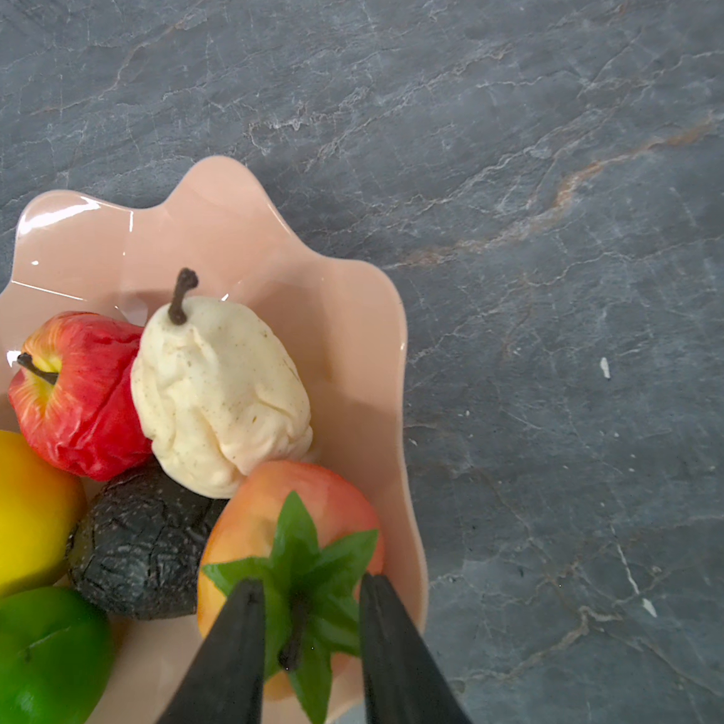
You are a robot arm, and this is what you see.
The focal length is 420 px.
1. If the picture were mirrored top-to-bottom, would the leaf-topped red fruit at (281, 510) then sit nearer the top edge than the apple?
Yes
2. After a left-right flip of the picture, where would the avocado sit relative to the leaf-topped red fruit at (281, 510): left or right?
Right
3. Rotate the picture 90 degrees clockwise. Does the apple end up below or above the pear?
Above
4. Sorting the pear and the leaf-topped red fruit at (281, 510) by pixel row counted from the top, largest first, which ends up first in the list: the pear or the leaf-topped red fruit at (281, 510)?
The leaf-topped red fruit
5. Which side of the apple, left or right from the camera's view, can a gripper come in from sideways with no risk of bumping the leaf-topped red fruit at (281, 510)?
Left
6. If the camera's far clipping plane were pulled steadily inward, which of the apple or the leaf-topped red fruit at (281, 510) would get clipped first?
The apple
